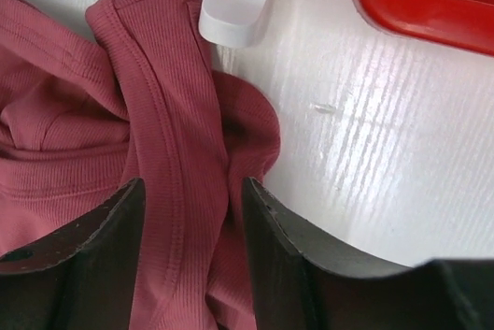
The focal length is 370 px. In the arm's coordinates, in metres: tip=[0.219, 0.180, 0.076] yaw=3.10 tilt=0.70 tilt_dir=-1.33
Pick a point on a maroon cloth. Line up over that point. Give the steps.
Maroon cloth: pixel (86, 117)
Going straight down, the gripper lands at: (205, 166)
Gap right in the picture ≈ -0.070 m
Gap up in the picture ≈ 0.017 m
Picture right, in the arm's axes = (cos(yaw), sin(yaw)) = (cos(3.10), sin(3.10)) = (-0.999, 0.042)
Picture up, in the arm's axes = (-sin(yaw), cos(yaw)) = (-0.042, -0.999)
Move = gap right × picture right + gap up × picture up = -0.070 × (-0.999, 0.042) + 0.017 × (-0.042, -0.999) = (0.069, -0.020) m
New position = tip + move = (0.219, 0.180) + (0.069, -0.020) = (0.288, 0.160) m
Length of the move = √(0.069² + (-0.020)²) = 0.072 m
Already lined up (within 0.02 m)? 0.072 ≥ 0.02, so no
